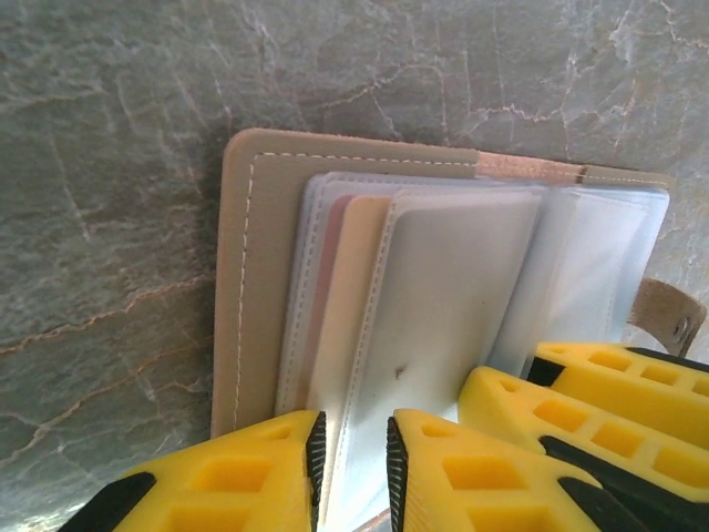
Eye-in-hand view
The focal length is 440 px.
| depth at the card holder located at (249, 277) | 3.0 inches |
| depth at the tabletop located at (111, 166) | 2.5 inches |
| depth at pixel (544, 228) | 4.6 inches |
